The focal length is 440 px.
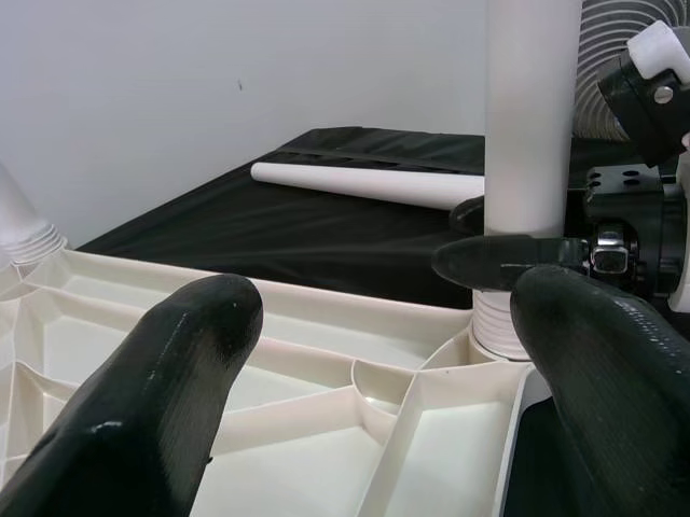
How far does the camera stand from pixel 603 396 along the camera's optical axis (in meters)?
0.071

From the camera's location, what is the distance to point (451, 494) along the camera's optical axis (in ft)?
0.614

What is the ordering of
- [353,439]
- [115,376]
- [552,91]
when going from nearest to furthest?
[115,376] → [552,91] → [353,439]

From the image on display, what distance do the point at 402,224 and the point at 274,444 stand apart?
242 mm

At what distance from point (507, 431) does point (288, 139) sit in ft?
2.054

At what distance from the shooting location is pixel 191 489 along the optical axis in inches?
2.76

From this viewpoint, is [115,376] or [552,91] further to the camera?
[552,91]

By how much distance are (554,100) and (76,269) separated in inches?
16.45

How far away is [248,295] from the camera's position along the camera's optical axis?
9.5cm

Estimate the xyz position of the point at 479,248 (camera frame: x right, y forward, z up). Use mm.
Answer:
(63, 206, 3)

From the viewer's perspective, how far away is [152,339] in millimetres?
68

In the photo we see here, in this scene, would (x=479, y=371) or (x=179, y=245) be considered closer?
(x=479, y=371)

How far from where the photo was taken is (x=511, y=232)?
0.663 feet

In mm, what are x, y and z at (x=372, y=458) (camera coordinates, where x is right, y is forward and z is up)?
(13, 213, -99)

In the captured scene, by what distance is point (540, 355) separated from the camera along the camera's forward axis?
0.092 metres

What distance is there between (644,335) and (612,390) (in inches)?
0.40

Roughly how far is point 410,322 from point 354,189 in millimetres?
231

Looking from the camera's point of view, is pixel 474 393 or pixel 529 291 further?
pixel 474 393

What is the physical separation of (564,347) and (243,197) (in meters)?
0.489

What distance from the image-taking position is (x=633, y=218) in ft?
0.577

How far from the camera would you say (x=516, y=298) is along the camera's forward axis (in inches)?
3.90

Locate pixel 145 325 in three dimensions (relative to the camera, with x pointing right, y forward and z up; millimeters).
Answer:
(-33, 71, -12)

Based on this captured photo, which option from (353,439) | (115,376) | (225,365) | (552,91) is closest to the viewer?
(115,376)
